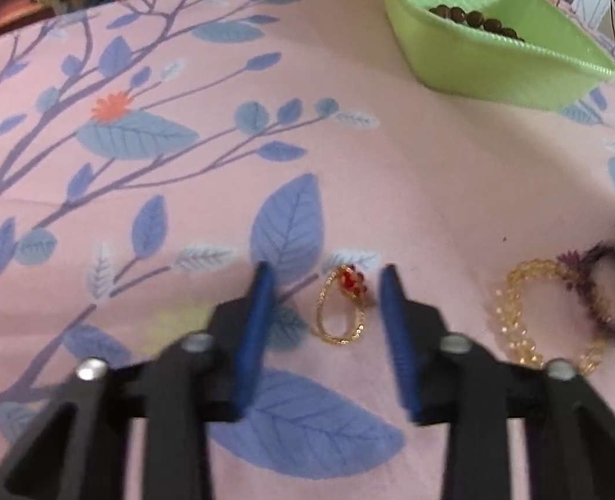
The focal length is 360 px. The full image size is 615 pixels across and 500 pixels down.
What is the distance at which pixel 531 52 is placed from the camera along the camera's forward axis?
145 mm

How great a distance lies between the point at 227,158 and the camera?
6.11 inches

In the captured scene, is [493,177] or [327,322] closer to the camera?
[327,322]

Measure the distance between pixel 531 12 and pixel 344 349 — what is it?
0.334 meters

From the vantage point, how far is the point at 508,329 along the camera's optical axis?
128 mm

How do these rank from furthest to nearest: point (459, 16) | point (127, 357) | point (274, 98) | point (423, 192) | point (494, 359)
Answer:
1. point (459, 16)
2. point (274, 98)
3. point (423, 192)
4. point (127, 357)
5. point (494, 359)

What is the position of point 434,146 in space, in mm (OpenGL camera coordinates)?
(66, 52, -171)

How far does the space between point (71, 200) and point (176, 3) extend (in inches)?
7.58

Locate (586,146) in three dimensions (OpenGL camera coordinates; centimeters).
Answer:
(19.7, 6.4, -18.8)

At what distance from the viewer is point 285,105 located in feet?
0.575

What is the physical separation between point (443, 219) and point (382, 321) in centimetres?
5.6

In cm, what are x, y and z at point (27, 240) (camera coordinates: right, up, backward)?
(-12.6, -0.2, -12.5)

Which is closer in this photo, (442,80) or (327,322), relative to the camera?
(327,322)

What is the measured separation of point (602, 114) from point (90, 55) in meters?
0.409

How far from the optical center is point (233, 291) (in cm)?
12.8

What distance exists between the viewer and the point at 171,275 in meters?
0.128

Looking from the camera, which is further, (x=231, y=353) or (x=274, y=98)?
(x=274, y=98)

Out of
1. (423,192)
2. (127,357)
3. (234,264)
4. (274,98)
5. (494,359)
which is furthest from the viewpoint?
(274,98)

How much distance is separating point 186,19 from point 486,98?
0.722 feet

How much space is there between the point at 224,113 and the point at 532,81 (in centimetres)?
18.5

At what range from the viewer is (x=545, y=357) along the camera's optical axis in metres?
0.122

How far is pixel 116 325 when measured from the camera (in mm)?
116

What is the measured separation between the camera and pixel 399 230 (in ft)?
0.477
